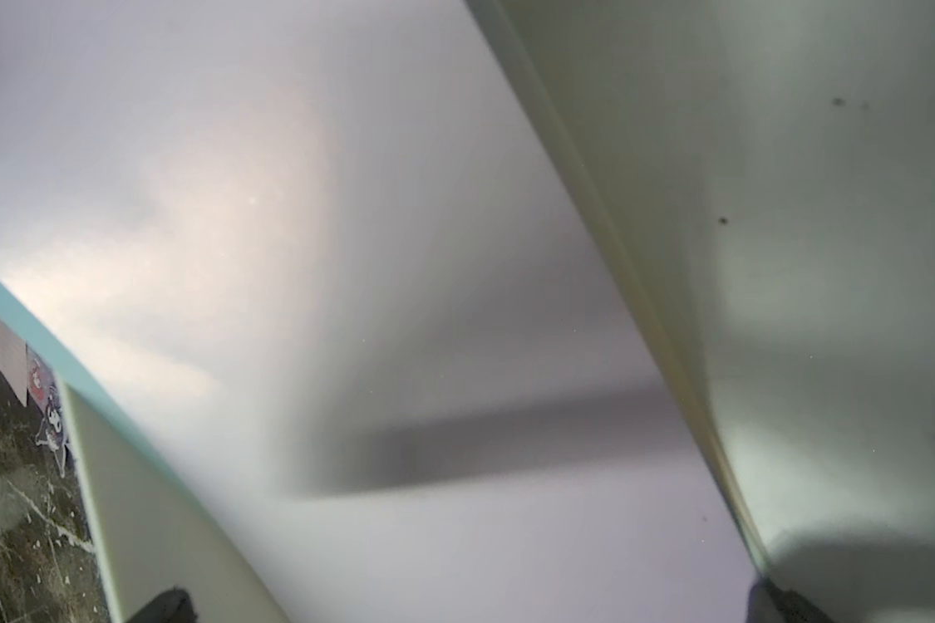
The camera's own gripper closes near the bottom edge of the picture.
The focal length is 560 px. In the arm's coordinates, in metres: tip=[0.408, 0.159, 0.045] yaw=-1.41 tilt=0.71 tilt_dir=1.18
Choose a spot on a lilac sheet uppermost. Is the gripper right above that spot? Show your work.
Lilac sheet uppermost: at (243, 169)
Spot straight below the gripper: (531, 559)
Offset right in the image ≈ -0.027 m
Offset up in the image ≈ 0.069 m
Image right, in the arm's axes = (cos(yaw), sin(yaw)) = (cos(-1.41), sin(-1.41)) = (0.160, -0.987)
Image up, in the arm's axes = (-sin(yaw), cos(yaw)) = (0.987, 0.160)
Move = offset right × image right + offset up × image up = -0.027 × (0.160, -0.987) + 0.069 × (0.987, 0.160) = (0.064, 0.038) m
Target = tip + move = (0.408, 0.159) + (0.064, 0.038) = (0.472, 0.197) m
Distance to move = √(0.064² + 0.038²) = 0.074 m
Lined up (within 0.02 m)? 0.074 ≥ 0.02, so no
